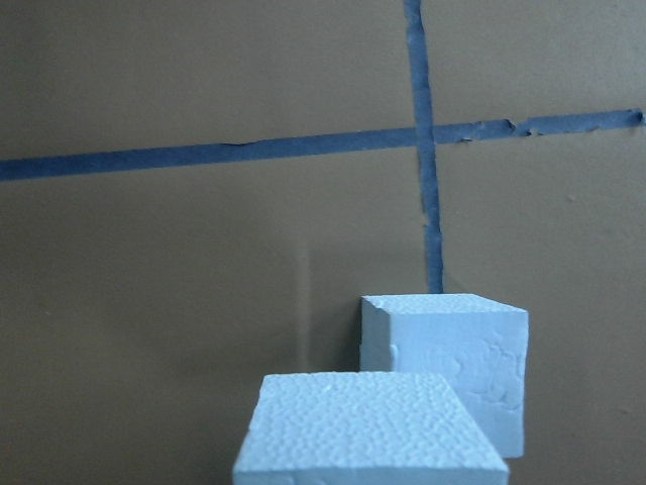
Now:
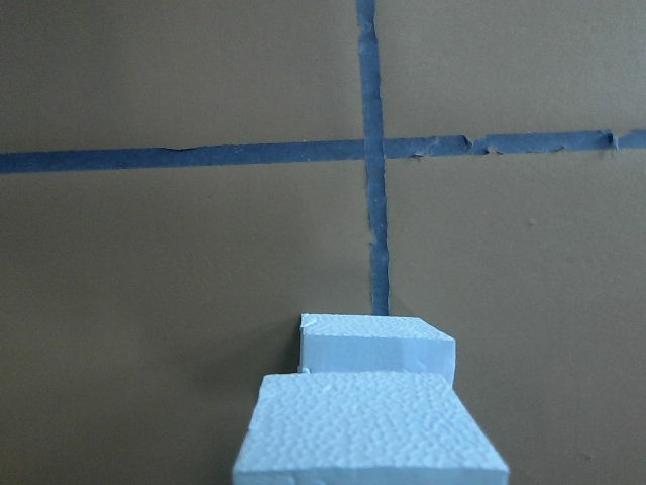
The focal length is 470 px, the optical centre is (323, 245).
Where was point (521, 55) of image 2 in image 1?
[557, 40]
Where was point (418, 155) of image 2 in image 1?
[466, 139]
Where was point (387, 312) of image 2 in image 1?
[442, 290]
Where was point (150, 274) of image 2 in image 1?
[218, 266]
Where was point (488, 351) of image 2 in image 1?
[535, 320]
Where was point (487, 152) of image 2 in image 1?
[529, 134]
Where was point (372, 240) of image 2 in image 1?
[426, 223]
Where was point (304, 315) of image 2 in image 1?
[364, 298]
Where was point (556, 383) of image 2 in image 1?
[596, 345]
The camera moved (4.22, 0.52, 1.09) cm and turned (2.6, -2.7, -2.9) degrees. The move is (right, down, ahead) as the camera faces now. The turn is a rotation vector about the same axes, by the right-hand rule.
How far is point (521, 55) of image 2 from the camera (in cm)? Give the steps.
In image 1: (557, 40)
Lens distortion: small
With the camera's turn undone = (557, 40) rotated by (-2.6, 2.7, 2.9) degrees = (590, 73)
Disparity in x = 590 − 521 = 69 px
Pixels from centre = 590 − 323 = 267 px
Depth = (focal length × move right − pixels from centre × move ahead) ÷ disparity = (470 × 4.22 − 267 × 1.09) ÷ 69 = (1983.4 − 291.03) ÷ 69 = 1692.37 ÷ 69 = 24.5 cm
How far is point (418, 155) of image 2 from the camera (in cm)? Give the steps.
In image 1: (466, 139)
Lens distortion: small
With the camera's turn undone = (466, 139) rotated by (-2.6, 2.7, 2.9) degrees = (494, 168)
Disparity in x = 494 − 418 = 76 px
Pixels from centre = 494 − 323 = 171 px
Depth = (focal length × move right − pixels from centre × move ahead) ÷ disparity = (470 × 4.22 − 171 × 1.09) ÷ 76 = (1983.4 − 186.39) ÷ 76 = 1797.01 ÷ 76 = 23.6 cm
